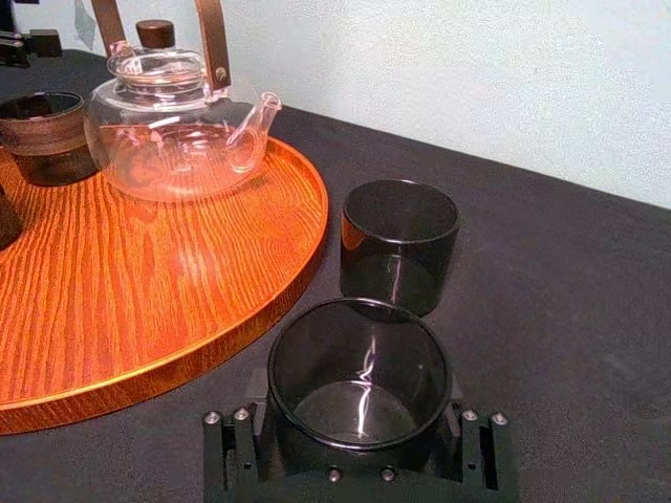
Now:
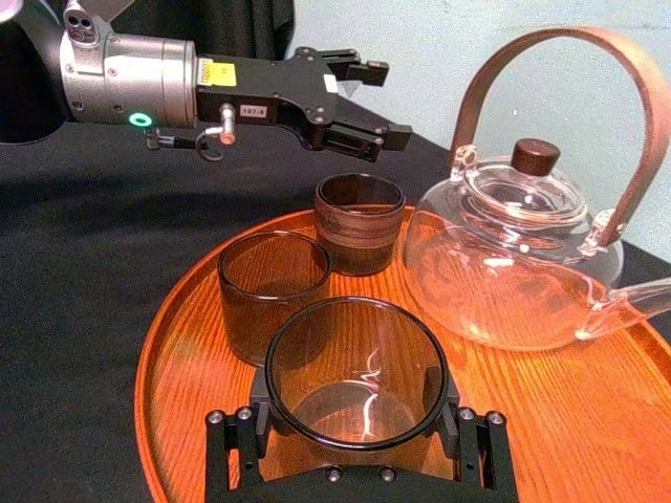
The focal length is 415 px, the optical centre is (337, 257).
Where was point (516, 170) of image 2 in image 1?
[146, 48]
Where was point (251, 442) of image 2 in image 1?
on the gripper
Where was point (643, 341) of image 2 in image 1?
[303, 170]
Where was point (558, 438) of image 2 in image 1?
[220, 243]
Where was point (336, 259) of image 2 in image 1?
[35, 172]
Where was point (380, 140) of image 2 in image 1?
[19, 44]
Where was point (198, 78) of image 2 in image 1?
out of view
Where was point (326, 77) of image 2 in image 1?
out of view
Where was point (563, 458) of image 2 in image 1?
[220, 253]
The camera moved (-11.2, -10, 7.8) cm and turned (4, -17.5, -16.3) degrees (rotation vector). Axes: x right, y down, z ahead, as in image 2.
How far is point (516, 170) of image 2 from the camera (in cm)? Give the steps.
In image 1: (146, 48)
Lens distortion: small
Corrected for the turn = (146, 48) rotated by (-4, 17.5, 16.3) degrees = (341, 71)
Disparity in x = 341 - 516 = -175 px
Pixels from centre = 341 - 337 = 4 px
Depth = (focal length * move right - pixels from centre * move ahead) / disparity = (415 * (-11.2) - 4 * 7.8) / (-175) = (-4648 - 31.2) / (-175) = -4679.2 / (-175) = 26.7 cm
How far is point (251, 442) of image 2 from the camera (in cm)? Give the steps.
In image 1: it moves with the camera, so can't triangulate
Depth ≈ 14.6 cm
